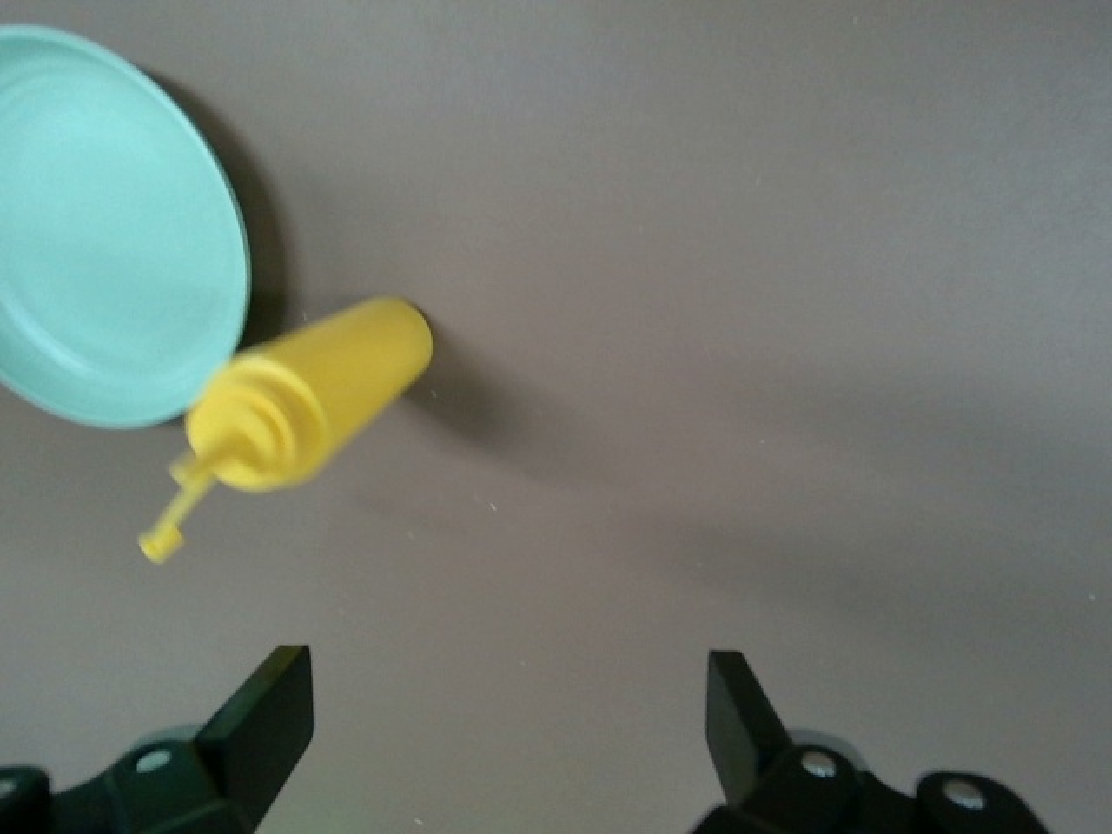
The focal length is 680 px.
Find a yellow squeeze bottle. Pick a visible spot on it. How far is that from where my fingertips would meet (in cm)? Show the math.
Where the fingertips would meet: at (516, 664), depth: about 16.4 cm
Yellow squeeze bottle: at (304, 419), depth: about 23.1 cm
Forward = object depth - fingertip depth = 23.1 - 16.4 = 6.7 cm
Right of the fingertips: about -7.7 cm
Down from the fingertips: about -6.0 cm
Distance = sqrt(forward^2 + right^2 + down^2) = sqrt(6.7^2 + (-7.7)^2 + (-6.0)^2) = 11.8 cm
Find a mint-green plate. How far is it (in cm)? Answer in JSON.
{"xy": [105, 245], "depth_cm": 36.6}
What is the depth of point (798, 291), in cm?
32.0
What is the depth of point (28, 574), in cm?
47.1
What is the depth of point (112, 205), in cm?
35.7
